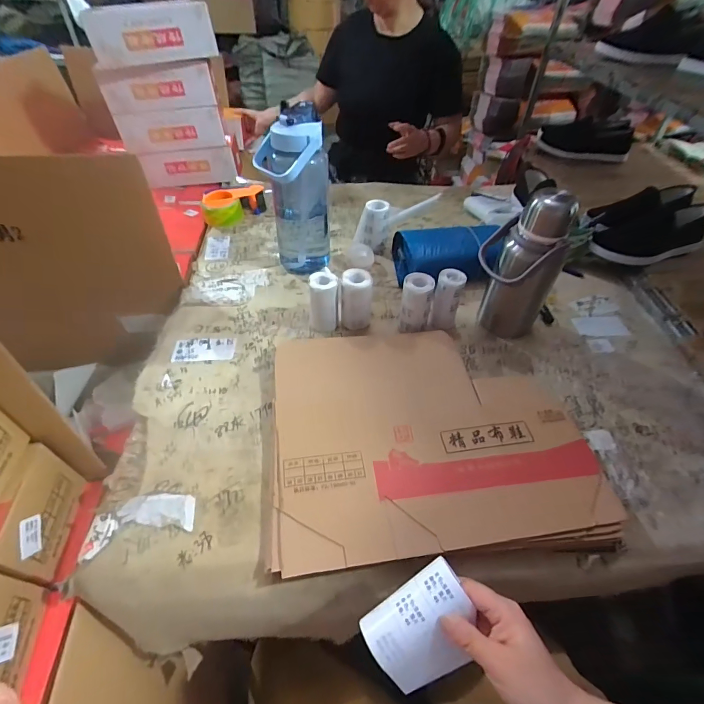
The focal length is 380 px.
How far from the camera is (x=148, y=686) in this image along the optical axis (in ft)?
1.540

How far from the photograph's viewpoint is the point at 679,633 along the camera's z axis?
81.9cm

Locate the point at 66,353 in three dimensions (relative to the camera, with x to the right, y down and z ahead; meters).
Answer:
(-0.697, 0.005, 0.931)

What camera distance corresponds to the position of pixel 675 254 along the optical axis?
0.811m

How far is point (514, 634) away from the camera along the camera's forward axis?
0.328 m

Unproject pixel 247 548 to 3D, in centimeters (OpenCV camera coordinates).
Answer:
(-12.4, 23.2, 45.0)

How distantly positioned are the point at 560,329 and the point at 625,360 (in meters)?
0.122

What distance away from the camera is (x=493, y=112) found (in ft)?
7.620

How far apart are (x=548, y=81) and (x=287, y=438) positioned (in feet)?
8.528

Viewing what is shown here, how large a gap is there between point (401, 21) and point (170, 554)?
1547mm

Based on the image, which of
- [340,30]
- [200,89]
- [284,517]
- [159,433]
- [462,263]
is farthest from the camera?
[340,30]

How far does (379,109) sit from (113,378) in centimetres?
129.0

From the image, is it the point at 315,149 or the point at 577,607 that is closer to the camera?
the point at 315,149

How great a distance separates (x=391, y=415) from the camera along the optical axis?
1.798 ft

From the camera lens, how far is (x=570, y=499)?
483mm

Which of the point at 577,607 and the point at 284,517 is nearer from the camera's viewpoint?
the point at 284,517

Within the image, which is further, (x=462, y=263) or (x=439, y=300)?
(x=462, y=263)

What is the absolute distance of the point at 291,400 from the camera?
1.793 ft

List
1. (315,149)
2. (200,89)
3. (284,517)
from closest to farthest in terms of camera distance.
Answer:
(284,517) → (315,149) → (200,89)

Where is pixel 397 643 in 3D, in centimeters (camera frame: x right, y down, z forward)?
(4.0, 25.7, 33.6)

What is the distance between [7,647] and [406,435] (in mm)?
478

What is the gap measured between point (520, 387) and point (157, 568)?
556 millimetres

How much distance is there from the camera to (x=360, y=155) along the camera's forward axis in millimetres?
1501
